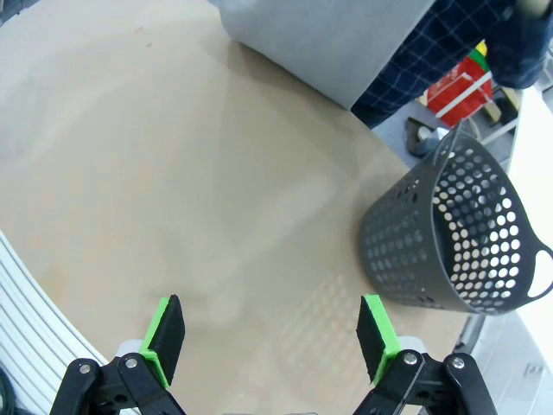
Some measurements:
- Of the spot at pixel (x=326, y=126) and the spot at pixel (x=546, y=271), which lies nearer to the camera? Reply in plain English.
- Looking at the spot at pixel (x=326, y=126) and the spot at pixel (x=546, y=271), the camera sits closer to the spot at pixel (x=326, y=126).
- Of the spot at pixel (x=54, y=325) and the spot at pixel (x=518, y=239), which lies nearer to the camera? Reply in plain English.
- Looking at the spot at pixel (x=54, y=325) and the spot at pixel (x=518, y=239), the camera sits closer to the spot at pixel (x=518, y=239).
- I'd like the distance from the camera to the spot at pixel (x=89, y=108). Reply in plain English.
- Relative to the camera, the spot at pixel (x=89, y=108) sits at a depth of 42.6 cm.
- Distance of the spot at pixel (x=125, y=82) from the lens? Reply in plain English.
- Seen from the camera, the spot at pixel (x=125, y=82) lies at a depth of 45.7 cm.
- Range to the spot at pixel (x=125, y=226)? Reply in plain English.
- The spot at pixel (x=125, y=226) appears at a camera distance of 39.9 cm.
